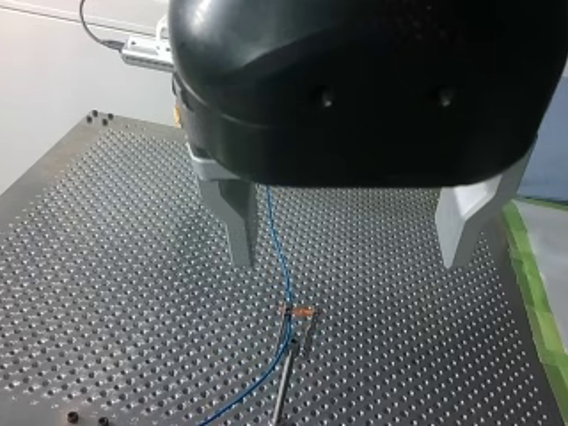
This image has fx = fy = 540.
Range to pixel (x=251, y=407) (cm)? Number only.
57.2
Which is the far one, pixel (x=31, y=47) or pixel (x=173, y=304)?
pixel (x=31, y=47)
Find the distance between pixel (x=151, y=274) and pixel (x=173, y=304). In cm, please. Number only.
6.4
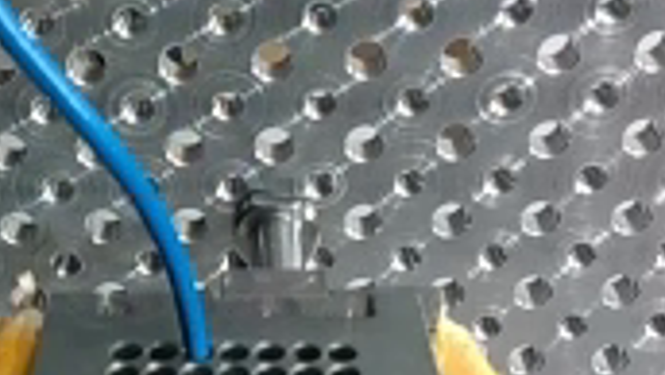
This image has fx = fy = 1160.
Range to pixel (x=322, y=191) (cm)? Number only.
26.7
Find the distance between pixel (x=558, y=5) and pixel (x=280, y=195). In cm, please. Number only.
7.3
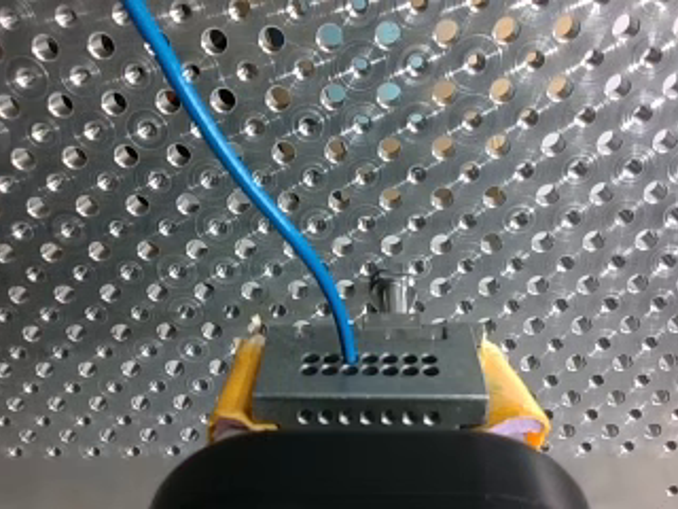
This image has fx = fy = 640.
Range to pixel (x=58, y=230) (cm)? Number only.
26.5
Find the distance between pixel (x=545, y=32) and pixel (x=651, y=204). In cm, please. Number only.
8.0
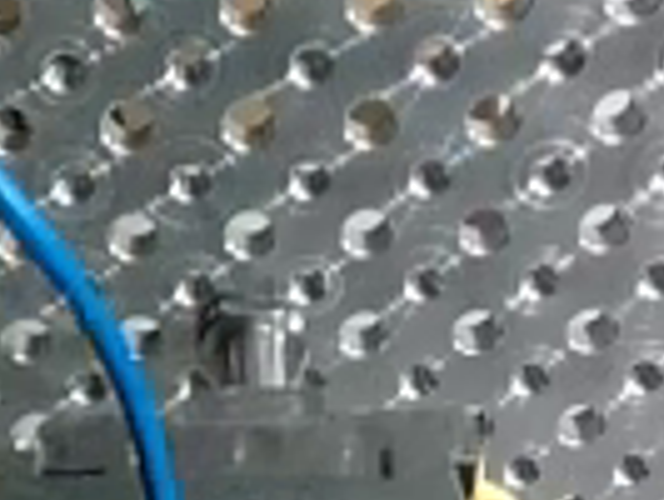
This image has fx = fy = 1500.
Range to pixel (x=277, y=237) (cm)? Number only.
26.0
Find the distance between pixel (x=471, y=307) and pixel (x=641, y=467). In cm, please. Number only.
4.9
